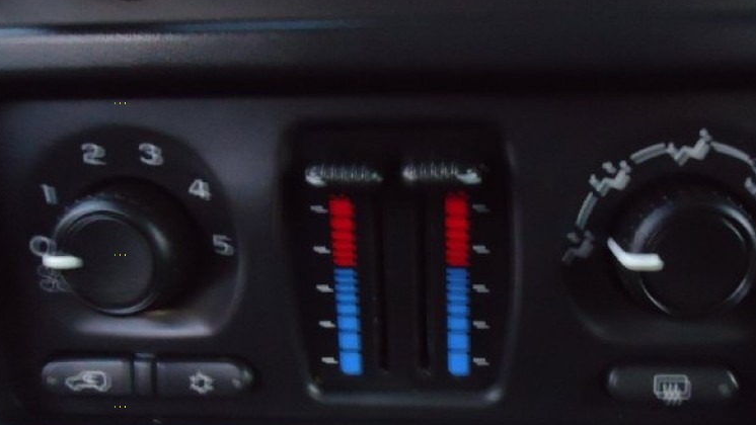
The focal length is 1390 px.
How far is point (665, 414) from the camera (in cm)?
29.9
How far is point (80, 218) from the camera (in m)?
0.287
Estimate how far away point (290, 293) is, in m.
0.297
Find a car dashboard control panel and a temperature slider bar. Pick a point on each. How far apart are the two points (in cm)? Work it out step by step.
Car dashboard control panel: pixel (420, 257), depth ≈ 29.4 cm
Temperature slider bar: pixel (458, 282), depth ≈ 29.4 cm
Offset in the image plane ≈ 1.0 cm
Depth offset = 29.4 - 29.4 = 0.0 cm
Straight-line distance = √(offset in the image plane² + depth offset²) = √(1.0² + 0.0²) = 1.0 cm
